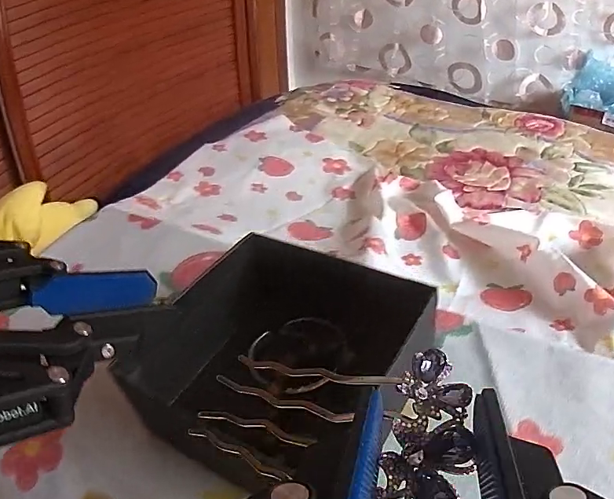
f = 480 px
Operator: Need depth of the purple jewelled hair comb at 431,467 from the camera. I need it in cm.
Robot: Around 10.8 centimeters
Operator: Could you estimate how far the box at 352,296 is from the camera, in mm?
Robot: Around 277 millimeters
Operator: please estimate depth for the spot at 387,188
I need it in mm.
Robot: Around 933 millimeters
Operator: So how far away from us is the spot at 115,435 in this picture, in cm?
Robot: Around 26.0 centimeters
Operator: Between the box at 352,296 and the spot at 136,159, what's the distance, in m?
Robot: Around 0.949 meters
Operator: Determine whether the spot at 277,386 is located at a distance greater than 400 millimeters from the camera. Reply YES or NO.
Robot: NO
